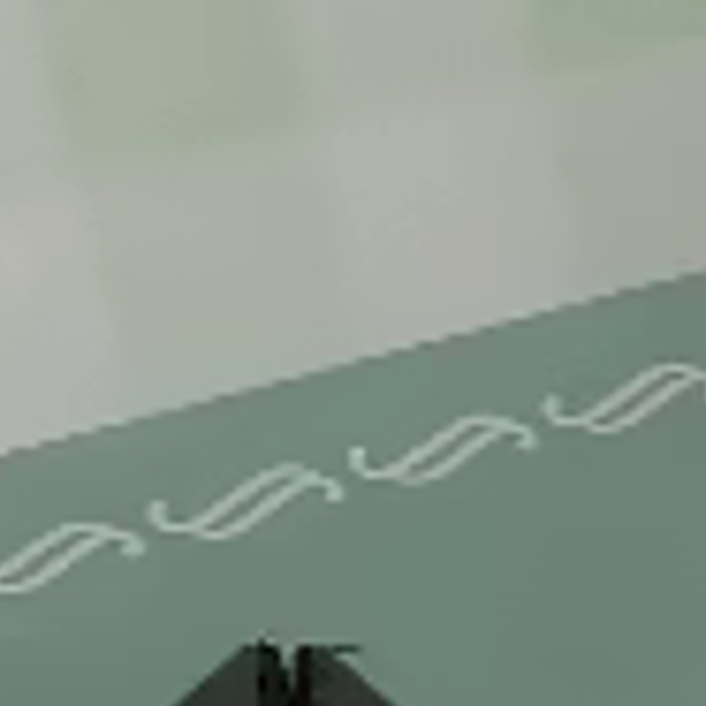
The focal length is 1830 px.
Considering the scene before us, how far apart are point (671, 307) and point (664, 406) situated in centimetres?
1.7

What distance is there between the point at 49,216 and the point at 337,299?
49mm

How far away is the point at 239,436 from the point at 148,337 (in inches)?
0.89

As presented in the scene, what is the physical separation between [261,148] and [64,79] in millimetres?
33

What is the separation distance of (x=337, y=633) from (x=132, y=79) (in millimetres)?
99

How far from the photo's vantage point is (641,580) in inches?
12.65

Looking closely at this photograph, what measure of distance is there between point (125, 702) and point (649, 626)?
0.09 meters

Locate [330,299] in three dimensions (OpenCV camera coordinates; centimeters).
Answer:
(-0.4, -0.9, 30.2)

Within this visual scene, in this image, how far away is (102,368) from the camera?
29.5 centimetres

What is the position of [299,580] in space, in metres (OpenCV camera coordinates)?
(-0.009, 0.039, 0.307)

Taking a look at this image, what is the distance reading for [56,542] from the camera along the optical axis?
0.974 ft

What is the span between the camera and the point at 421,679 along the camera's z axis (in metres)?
0.31

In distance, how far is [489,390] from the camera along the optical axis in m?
0.31

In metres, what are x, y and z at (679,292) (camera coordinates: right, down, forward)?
(0.056, -0.010, 0.316)

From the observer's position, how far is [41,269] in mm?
290

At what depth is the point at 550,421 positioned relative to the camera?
0.31 meters

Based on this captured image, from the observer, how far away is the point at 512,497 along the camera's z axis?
314 millimetres

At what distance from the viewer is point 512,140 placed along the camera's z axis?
305 millimetres
